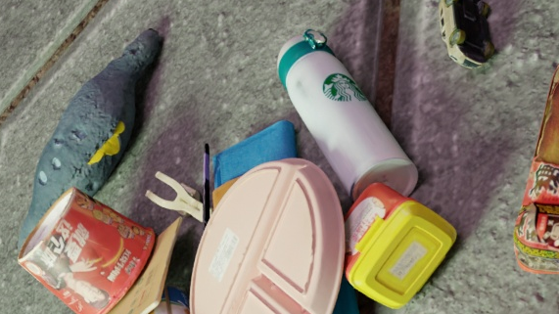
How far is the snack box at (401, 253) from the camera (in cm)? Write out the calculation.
Opposite edges: (417, 202), (359, 292)
Physical size parallel to the image plane: about 9.4 cm
Size in the image = sqrt((417 - 359)^2 + (292 - 202)^2) = 107 px
Focal length: about 900 px
Distance = focal length * physical size / size in the image = 900 * 9.4 / 107 = 79.1 cm
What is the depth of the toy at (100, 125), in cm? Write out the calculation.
Opposite edges: (136, 37), (19, 248)
Physical size parallel to the image plane: about 31.8 cm
Size in the image = sqrt((136 - 19)^2 + (248 - 37)^2) = 241 px
Distance = focal length * physical size / size in the image = 900 * 31.8 / 241 = 118.8 cm
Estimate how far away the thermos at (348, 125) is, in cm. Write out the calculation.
Opposite edges: (294, 36), (404, 195)
Physical size parallel to the image plane: about 19.1 cm
Size in the image = sqrt((404 - 294)^2 + (195 - 36)^2) = 193 px
Distance = focal length * physical size / size in the image = 900 * 19.1 / 193 = 89.1 cm
